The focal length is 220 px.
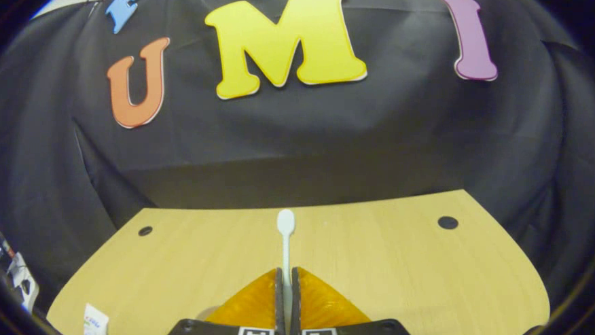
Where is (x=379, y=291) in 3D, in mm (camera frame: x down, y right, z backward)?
(210, 130, -276)

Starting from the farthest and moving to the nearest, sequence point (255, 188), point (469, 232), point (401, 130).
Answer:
1. point (255, 188)
2. point (401, 130)
3. point (469, 232)

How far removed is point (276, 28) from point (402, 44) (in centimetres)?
28.2

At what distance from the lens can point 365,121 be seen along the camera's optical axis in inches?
18.62

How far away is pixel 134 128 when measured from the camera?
57.0cm

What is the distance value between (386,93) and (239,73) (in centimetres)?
33.1

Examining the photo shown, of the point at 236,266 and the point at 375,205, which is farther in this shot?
the point at 375,205

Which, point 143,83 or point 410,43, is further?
point 143,83

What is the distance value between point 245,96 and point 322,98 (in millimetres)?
175

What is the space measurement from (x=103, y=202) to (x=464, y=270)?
1077mm

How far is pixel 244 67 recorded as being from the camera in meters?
0.464

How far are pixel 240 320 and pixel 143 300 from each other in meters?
0.389

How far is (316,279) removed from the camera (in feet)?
0.389

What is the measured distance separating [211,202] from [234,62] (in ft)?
1.477

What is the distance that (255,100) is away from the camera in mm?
493

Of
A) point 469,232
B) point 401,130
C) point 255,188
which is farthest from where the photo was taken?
point 255,188

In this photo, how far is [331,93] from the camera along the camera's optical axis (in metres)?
0.462

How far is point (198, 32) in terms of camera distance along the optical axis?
1.490ft

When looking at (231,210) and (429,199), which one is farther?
(231,210)

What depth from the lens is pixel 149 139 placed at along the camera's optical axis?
57.5cm

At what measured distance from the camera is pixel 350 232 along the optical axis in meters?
0.432

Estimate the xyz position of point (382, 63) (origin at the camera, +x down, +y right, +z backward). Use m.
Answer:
(-0.262, 0.186, -0.418)

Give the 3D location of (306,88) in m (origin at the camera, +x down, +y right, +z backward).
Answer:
(-0.197, 0.022, -0.466)
